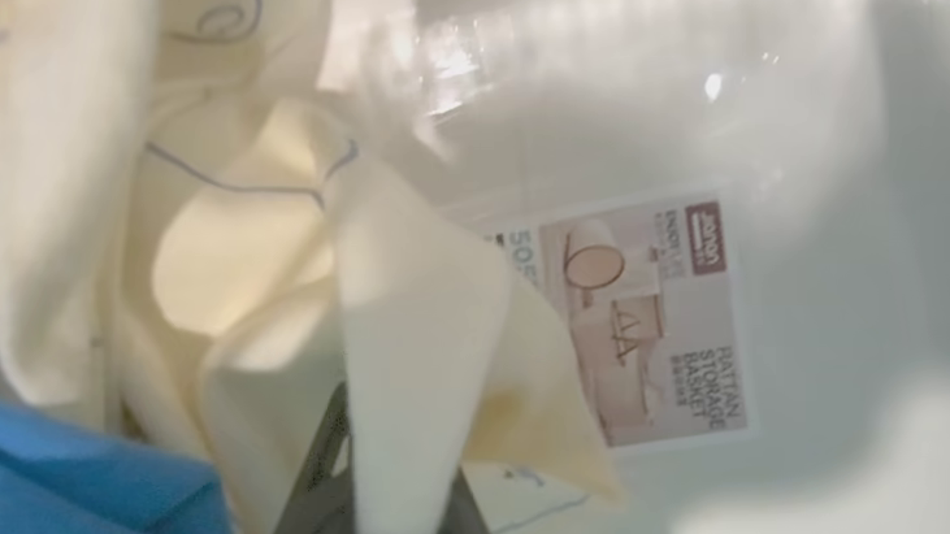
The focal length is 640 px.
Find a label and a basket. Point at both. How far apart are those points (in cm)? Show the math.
Label: at (649, 324), depth ≈ 14.8 cm
Basket: at (922, 473), depth ≈ 14.9 cm
Gap in the image plane ≈ 7.8 cm
Depth gap = 14.9 - 14.8 = 0.1 cm
Distance = √(gap in the image plane² + depth gap²) = √(7.8² + 0.1²) = 7.8 cm
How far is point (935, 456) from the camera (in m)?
0.15
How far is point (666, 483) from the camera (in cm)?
15.3
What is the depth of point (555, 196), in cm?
14.7
